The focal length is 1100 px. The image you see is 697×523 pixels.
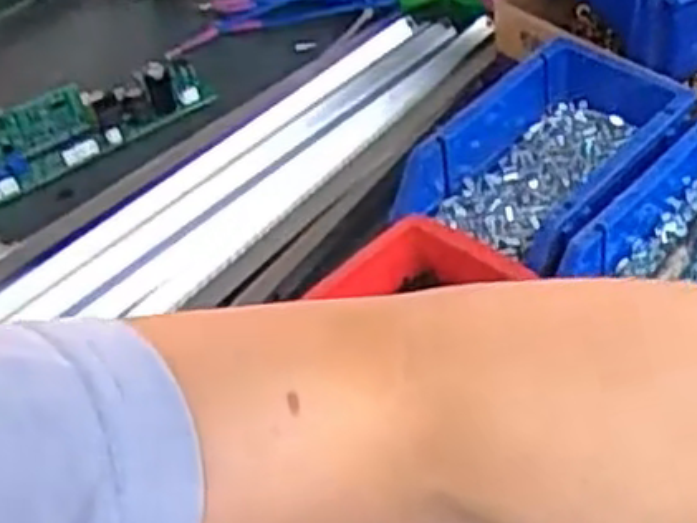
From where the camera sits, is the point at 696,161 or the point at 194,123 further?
the point at 194,123

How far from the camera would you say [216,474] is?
24.0 cm

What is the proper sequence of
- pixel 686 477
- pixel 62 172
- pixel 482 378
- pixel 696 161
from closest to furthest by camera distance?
1. pixel 686 477
2. pixel 482 378
3. pixel 696 161
4. pixel 62 172

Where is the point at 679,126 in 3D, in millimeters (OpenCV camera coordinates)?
(184, -75, 597)

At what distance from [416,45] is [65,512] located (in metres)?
0.589

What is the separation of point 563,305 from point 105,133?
0.536m

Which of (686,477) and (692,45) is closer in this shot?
(686,477)

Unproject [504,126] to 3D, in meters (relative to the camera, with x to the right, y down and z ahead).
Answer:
(0.094, -0.081, 0.652)

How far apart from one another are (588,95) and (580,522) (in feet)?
1.459

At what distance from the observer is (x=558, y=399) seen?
24.3cm

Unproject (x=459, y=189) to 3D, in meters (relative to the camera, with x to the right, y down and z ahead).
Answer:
(0.065, -0.042, 0.637)

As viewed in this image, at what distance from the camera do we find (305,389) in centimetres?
24.9

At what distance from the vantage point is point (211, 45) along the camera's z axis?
0.822m

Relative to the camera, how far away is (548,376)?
0.807ft

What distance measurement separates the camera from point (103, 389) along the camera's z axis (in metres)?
0.234

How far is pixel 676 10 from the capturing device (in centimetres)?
60.2

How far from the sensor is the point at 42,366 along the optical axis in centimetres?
23.5

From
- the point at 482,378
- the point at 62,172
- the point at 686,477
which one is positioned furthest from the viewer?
the point at 62,172

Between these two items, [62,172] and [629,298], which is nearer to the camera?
[629,298]

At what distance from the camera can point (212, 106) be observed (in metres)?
0.766

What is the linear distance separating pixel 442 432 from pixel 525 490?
23mm

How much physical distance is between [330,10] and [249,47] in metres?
0.065

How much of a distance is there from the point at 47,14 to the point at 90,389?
714 mm
